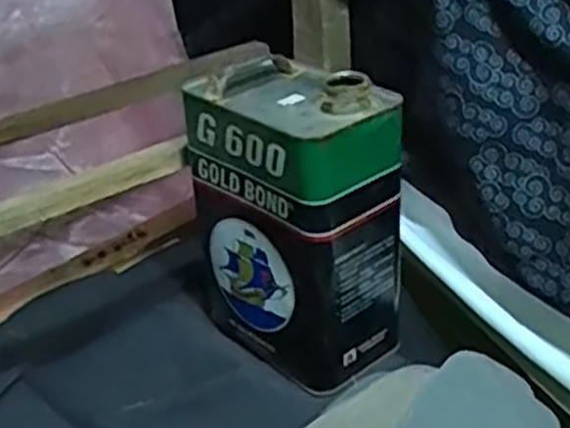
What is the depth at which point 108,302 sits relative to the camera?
79.0cm

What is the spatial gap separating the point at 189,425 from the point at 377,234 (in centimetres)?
22.1

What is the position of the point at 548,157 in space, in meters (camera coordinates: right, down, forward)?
(0.254, -0.054, 0.741)

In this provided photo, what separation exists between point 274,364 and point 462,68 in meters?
0.336

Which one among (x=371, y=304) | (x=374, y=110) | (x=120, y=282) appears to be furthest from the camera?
(x=120, y=282)

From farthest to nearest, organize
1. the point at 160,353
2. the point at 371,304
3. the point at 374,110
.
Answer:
the point at 160,353 → the point at 371,304 → the point at 374,110

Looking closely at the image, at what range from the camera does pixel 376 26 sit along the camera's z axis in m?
0.805

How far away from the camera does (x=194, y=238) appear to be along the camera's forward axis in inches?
33.25

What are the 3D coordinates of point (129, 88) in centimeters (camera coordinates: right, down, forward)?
(-16.7, -13.5, 83.4)

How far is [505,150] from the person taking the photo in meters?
0.749

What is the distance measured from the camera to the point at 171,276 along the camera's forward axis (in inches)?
31.77

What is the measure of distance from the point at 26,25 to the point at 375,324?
0.712 metres

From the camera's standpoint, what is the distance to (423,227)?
0.897 m

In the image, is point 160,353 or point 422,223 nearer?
point 160,353

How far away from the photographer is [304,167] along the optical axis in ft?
1.786

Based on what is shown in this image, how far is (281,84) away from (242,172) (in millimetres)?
83

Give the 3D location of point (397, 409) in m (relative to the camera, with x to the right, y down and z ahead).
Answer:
(0.082, 0.144, 0.565)

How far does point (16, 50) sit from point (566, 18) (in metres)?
0.784

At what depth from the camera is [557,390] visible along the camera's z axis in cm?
84.7

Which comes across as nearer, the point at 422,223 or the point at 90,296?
the point at 90,296

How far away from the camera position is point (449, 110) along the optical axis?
2.491 feet

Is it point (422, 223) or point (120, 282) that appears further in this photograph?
point (422, 223)

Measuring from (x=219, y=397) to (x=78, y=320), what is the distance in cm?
18.5
